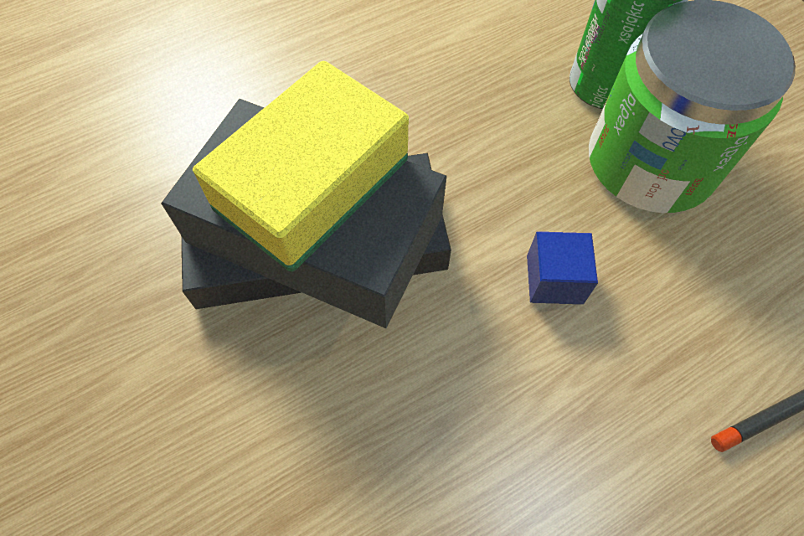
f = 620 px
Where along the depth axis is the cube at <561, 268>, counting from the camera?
about 35.2 centimetres
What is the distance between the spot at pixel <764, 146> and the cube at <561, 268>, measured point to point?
about 20.1 centimetres
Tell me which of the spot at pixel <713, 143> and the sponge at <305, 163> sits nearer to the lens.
the sponge at <305, 163>
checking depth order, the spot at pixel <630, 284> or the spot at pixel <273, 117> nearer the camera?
the spot at pixel <273, 117>
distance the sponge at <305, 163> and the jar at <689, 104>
about 20.2 centimetres
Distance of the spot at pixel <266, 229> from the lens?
about 27.7 centimetres
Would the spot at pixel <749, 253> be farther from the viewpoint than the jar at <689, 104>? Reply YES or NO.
YES
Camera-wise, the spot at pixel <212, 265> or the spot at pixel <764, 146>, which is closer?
the spot at pixel <212, 265>
